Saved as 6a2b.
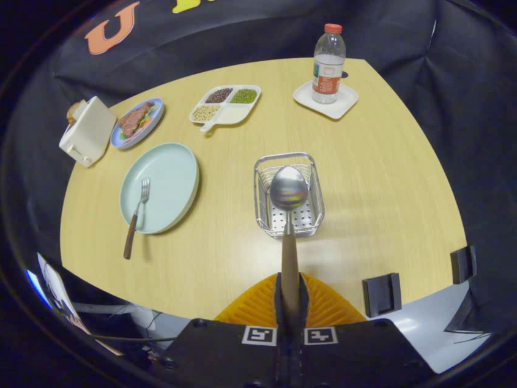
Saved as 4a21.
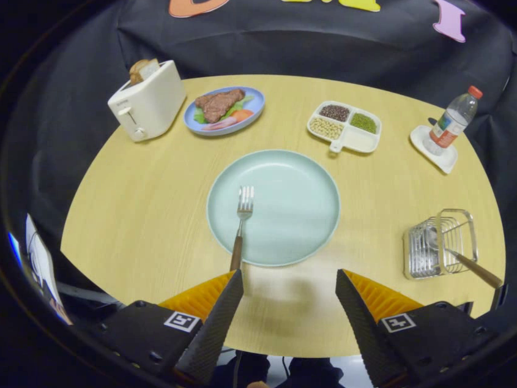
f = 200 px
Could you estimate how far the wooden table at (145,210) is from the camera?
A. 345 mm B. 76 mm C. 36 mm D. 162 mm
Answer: A
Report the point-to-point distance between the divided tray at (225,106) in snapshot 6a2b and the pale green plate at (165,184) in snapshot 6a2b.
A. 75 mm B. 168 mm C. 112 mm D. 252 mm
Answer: D
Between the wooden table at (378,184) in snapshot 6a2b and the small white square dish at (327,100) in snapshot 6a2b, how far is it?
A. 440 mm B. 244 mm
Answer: B
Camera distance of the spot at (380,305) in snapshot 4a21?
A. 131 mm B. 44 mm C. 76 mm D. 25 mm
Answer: C
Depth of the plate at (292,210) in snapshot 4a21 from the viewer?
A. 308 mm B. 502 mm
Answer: A
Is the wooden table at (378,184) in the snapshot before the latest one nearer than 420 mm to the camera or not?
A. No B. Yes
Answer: B
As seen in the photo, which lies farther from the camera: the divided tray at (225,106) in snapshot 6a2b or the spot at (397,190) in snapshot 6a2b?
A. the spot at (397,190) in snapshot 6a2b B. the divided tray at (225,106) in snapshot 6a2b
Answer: B
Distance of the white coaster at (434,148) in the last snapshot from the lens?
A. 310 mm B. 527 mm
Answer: A
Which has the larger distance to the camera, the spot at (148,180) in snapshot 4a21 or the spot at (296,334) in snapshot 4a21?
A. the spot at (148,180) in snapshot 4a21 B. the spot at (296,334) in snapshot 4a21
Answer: A
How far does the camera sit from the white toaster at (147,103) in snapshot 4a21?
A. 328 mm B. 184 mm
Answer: A
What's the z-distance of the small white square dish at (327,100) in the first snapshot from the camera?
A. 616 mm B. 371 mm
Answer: B
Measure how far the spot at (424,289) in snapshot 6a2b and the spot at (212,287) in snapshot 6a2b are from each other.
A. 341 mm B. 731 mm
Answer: A
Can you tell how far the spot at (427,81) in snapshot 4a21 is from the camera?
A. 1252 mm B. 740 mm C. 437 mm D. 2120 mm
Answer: C
